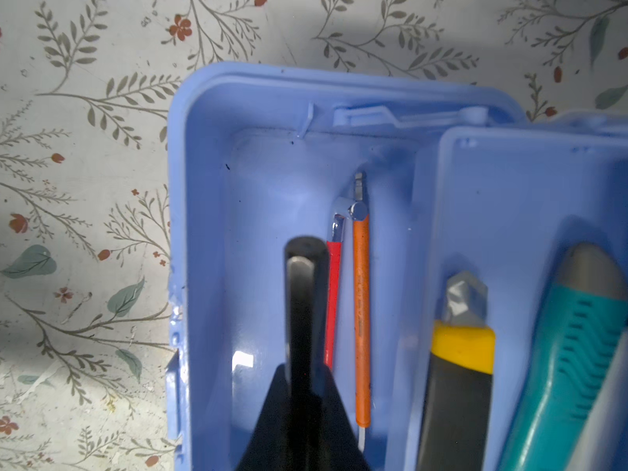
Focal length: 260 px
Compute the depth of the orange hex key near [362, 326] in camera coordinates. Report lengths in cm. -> The orange hex key near [362, 326] sits about 19.1 cm away.
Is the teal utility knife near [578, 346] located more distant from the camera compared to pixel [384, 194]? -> no
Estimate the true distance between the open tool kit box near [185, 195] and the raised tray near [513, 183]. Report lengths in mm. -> Around 138 mm.
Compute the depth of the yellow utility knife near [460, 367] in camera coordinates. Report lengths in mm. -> The yellow utility knife near [460, 367] sits about 115 mm away.
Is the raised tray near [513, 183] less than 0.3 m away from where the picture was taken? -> yes
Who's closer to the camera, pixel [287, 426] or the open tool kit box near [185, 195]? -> Going with pixel [287, 426].
